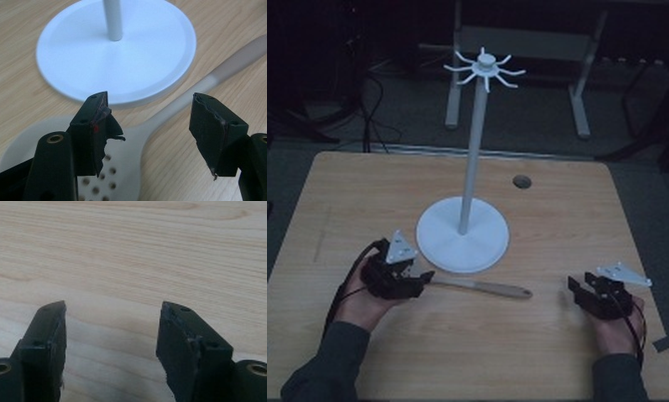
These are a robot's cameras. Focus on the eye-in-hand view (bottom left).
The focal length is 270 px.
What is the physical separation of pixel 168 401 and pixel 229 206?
14.8cm

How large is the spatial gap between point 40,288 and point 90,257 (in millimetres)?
37

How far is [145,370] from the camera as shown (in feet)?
0.413

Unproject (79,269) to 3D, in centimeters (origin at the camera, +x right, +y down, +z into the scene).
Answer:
(-3.2, -1.9, 15.8)

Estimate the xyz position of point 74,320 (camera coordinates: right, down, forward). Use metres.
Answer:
(-0.031, 0.010, 0.137)

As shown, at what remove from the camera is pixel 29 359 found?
0.226 feet

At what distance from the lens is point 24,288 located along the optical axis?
0.480ft

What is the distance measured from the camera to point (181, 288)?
15.7 cm

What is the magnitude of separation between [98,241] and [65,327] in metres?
0.094

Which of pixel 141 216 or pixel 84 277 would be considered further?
pixel 141 216

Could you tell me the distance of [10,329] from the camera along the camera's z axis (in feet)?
0.426

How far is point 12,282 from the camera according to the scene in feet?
0.486

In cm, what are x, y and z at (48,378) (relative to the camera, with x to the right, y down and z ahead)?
(-2.3, 2.1, 7.1)

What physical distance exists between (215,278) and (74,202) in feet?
0.370

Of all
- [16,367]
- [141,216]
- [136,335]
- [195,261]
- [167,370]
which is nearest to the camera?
[16,367]

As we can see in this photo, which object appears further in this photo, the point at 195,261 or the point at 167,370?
the point at 195,261

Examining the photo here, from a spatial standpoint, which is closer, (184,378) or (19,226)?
(184,378)

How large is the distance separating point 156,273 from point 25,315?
78 millimetres

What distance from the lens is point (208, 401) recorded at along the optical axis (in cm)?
7.8

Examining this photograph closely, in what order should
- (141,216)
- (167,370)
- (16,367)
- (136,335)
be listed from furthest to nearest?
(141,216) → (136,335) → (167,370) → (16,367)

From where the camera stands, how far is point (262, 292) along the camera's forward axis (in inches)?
6.32

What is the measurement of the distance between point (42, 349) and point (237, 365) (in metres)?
0.052

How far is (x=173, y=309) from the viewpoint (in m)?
0.093
